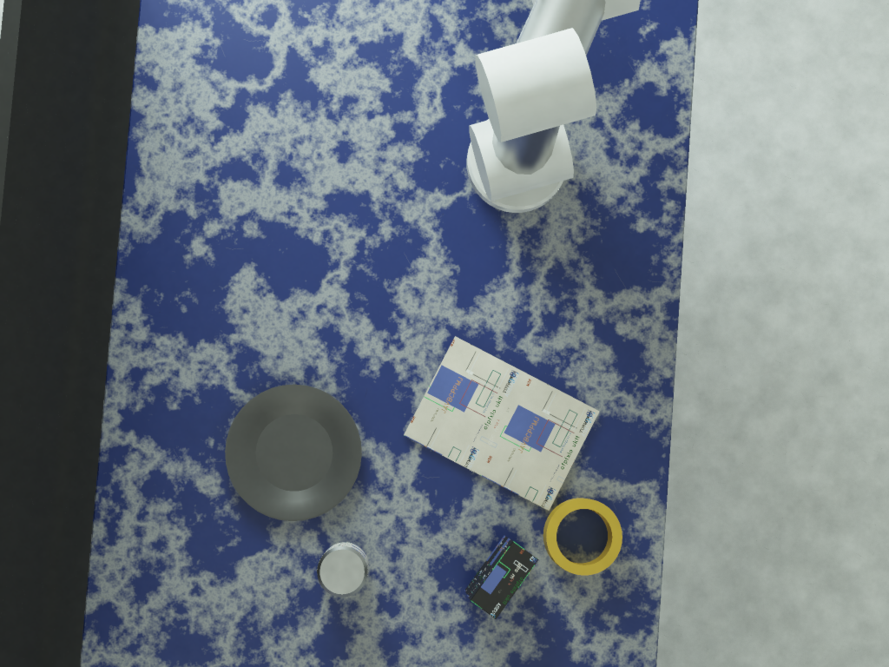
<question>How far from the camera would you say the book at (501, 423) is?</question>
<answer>About 7.6 feet</answer>
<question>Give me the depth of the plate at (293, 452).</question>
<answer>About 7.6 feet</answer>
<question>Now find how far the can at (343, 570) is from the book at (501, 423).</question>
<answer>About 1.0 feet</answer>
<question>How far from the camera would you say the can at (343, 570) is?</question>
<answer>About 7.2 feet</answer>
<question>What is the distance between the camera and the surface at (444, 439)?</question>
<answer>About 7.6 feet</answer>
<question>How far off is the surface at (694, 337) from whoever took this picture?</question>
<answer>About 9.8 feet</answer>
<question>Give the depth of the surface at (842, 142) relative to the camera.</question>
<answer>About 9.9 feet</answer>
